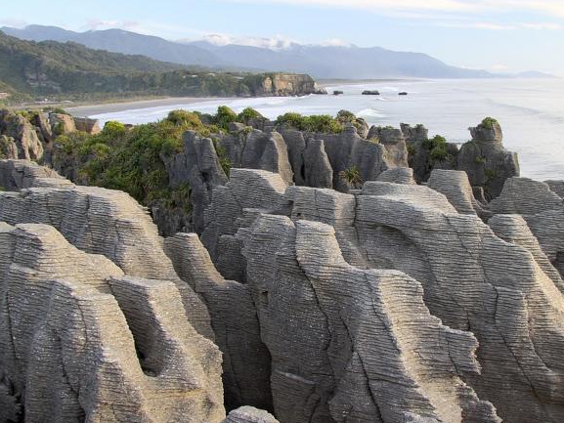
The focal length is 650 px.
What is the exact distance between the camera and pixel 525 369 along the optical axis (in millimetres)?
11235

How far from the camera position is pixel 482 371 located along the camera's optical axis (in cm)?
1156

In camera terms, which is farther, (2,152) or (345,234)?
(2,152)

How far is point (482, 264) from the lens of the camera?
11.6 m

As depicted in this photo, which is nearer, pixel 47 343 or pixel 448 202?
pixel 47 343

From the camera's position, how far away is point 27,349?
35.9 feet

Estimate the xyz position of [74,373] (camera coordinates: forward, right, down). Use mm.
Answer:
(9846, -3062, 2400)

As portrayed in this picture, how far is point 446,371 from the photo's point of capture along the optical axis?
32.9 ft

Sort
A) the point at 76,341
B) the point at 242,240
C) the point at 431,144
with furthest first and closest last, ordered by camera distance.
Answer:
the point at 431,144, the point at 242,240, the point at 76,341

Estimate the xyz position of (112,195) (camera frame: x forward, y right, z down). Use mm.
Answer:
(13295, -3402, -318)

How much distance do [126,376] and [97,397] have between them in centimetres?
50

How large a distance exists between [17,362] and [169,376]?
300cm

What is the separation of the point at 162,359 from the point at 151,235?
3.35m

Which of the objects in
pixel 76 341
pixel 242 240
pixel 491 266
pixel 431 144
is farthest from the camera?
pixel 431 144

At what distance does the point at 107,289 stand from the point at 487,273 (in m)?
6.58

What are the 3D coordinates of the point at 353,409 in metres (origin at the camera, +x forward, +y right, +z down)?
(10.16, 1.11, 3.07)

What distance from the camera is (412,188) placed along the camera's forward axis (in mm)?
14022

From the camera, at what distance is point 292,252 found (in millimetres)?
11339

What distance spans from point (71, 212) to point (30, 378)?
149 inches

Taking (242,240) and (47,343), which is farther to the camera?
(242,240)

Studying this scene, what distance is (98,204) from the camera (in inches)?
505

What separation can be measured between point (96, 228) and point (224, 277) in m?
3.31

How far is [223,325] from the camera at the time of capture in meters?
12.9
